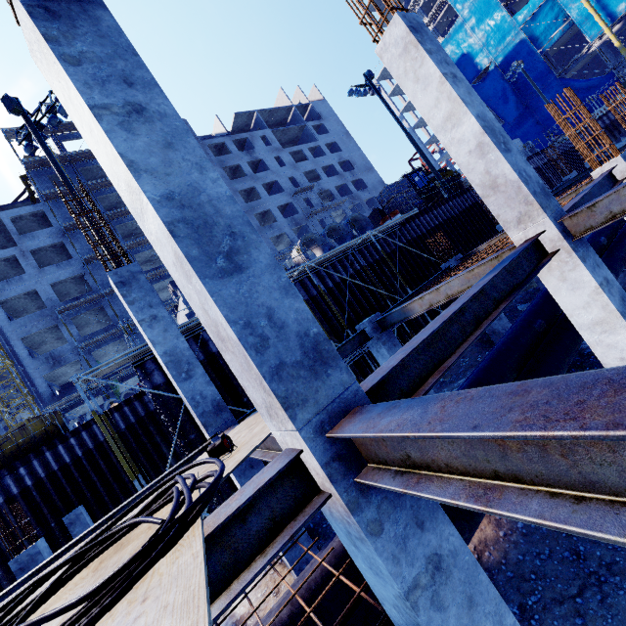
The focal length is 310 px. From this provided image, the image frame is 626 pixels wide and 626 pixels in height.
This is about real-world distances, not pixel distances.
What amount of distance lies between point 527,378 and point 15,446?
2153 cm

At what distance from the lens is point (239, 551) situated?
1968 mm

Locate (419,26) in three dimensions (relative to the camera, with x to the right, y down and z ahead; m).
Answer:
(1.73, -4.67, 5.11)

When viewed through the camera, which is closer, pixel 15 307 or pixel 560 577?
pixel 560 577

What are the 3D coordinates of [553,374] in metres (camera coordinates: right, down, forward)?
(5.19, 1.32, 6.77)

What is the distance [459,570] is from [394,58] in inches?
270

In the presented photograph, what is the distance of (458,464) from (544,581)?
5970mm

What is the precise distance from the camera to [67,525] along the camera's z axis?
40.2ft

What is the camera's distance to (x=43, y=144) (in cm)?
1205

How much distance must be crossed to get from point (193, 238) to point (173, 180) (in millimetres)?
498

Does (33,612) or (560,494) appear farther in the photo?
(33,612)

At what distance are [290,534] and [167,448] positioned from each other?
57.0ft

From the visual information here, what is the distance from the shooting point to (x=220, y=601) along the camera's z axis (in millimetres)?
1805

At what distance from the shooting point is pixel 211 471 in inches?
95.1

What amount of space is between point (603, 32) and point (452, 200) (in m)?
39.0

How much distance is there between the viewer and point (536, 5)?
39.5 m

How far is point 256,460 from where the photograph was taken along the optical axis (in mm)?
6559

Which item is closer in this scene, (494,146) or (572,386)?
(572,386)

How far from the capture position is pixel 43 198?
1261 inches

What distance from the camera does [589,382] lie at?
1.00m

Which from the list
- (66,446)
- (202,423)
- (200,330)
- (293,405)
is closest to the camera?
(293,405)

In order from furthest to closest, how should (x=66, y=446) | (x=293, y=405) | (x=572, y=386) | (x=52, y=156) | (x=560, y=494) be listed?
(x=66, y=446) > (x=52, y=156) > (x=293, y=405) > (x=560, y=494) > (x=572, y=386)

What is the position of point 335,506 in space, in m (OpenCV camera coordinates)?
(0.16, 1.37, 2.22)
